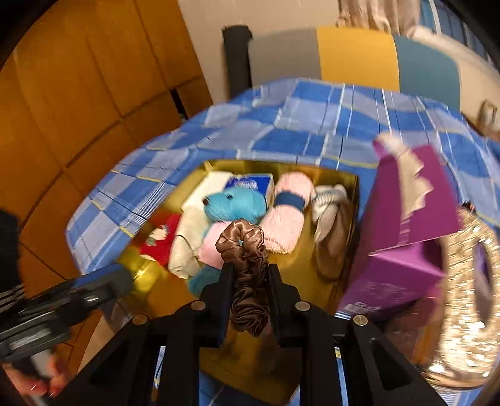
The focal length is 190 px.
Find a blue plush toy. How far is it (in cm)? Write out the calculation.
Position in the image: (235, 203)
Opposite edges: (203, 203), (266, 206)
Apparent span = √((266 - 203)² + (206 - 203)²) = 63 px
Actual span ≈ 7.5 cm
Distance from the camera = focal length × actual span / apparent span = 190 × 7.5 / 63 = 22.6 cm
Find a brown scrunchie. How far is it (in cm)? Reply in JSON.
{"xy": [249, 314], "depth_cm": 10.6}
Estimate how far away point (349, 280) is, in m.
0.134
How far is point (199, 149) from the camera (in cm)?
47.9
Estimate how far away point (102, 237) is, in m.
0.369
